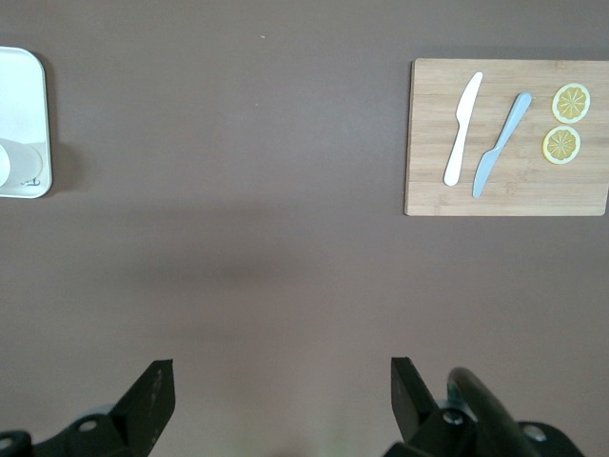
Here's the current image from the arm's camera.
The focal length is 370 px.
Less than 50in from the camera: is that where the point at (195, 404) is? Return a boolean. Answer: True
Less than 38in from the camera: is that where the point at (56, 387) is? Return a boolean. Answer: True
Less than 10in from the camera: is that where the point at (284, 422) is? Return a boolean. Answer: False
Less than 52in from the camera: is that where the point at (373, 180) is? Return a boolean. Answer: True
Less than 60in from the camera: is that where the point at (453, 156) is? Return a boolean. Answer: True
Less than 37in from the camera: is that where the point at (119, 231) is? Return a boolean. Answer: True
